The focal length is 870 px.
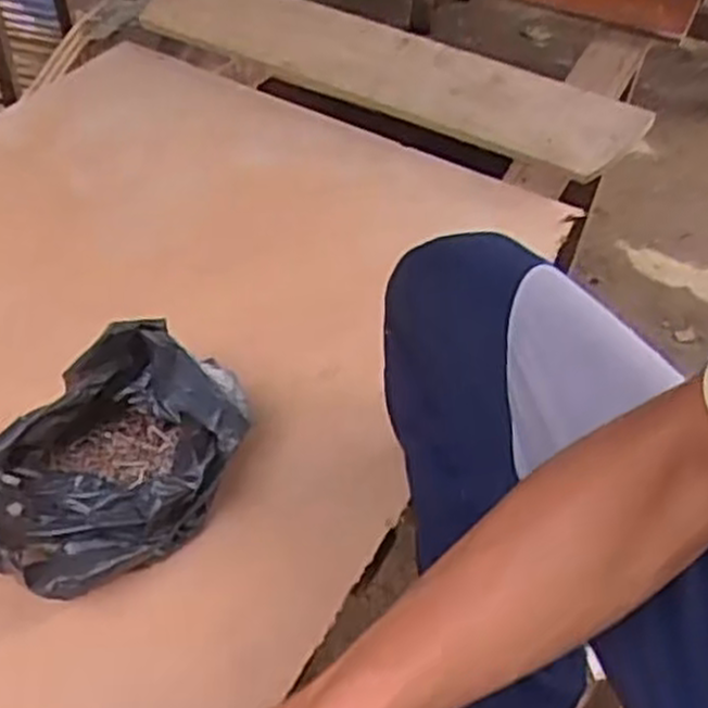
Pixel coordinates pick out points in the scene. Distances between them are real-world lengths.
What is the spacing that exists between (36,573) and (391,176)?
0.585 m

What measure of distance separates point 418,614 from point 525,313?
0.221 metres

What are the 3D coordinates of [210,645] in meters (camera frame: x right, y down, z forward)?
(-0.091, 0.183, 0.552)

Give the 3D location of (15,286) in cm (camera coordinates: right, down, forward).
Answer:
(-30.8, -6.2, 78.7)

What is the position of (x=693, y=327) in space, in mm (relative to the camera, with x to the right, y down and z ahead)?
(532, -42, 1372)

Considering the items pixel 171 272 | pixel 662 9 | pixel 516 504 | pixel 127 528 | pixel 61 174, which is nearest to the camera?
pixel 516 504

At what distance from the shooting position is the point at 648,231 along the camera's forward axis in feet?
5.171

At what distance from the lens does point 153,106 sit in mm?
995

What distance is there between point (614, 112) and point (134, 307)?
0.588 m

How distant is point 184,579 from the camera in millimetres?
576

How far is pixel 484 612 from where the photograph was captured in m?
0.388

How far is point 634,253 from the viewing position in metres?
1.518

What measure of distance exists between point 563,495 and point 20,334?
0.524 metres

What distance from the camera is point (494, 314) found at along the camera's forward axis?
55.3cm

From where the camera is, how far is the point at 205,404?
602mm

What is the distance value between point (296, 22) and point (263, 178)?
8.80 inches

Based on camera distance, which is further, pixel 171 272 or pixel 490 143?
pixel 490 143

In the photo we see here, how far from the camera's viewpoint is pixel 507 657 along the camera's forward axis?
1.291 feet

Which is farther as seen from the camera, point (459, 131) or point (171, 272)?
point (459, 131)

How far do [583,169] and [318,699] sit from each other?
73.4cm

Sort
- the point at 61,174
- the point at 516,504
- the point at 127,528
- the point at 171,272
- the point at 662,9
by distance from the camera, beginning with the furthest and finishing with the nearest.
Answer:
the point at 662,9, the point at 61,174, the point at 171,272, the point at 127,528, the point at 516,504

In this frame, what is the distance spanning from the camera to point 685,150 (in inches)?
69.57

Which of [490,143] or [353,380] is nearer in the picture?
[353,380]
